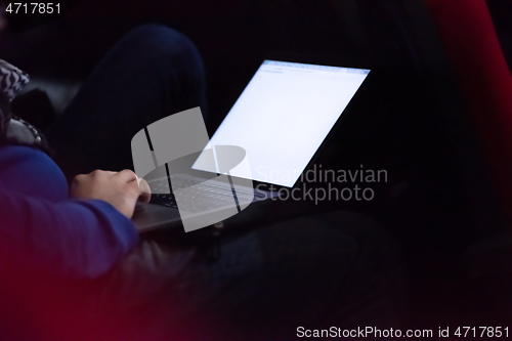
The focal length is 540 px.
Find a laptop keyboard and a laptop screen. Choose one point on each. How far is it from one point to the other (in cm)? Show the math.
Laptop keyboard: pixel (195, 195), depth ≈ 76.1 cm
Laptop screen: pixel (287, 118), depth ≈ 79.8 cm
Gap in the image plane ≈ 17.4 cm
Depth gap = 79.8 − 76.1 = 3.7 cm
Straight-line distance = √(gap in the image plane² + depth gap²) = √(17.4² + 3.7²) = 17.8 cm
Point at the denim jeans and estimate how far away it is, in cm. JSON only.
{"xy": [247, 261], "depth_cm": 69.3}
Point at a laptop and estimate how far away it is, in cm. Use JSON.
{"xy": [245, 144], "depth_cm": 82.0}
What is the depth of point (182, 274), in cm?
67.3
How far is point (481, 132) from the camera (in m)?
0.706
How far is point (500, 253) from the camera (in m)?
0.713
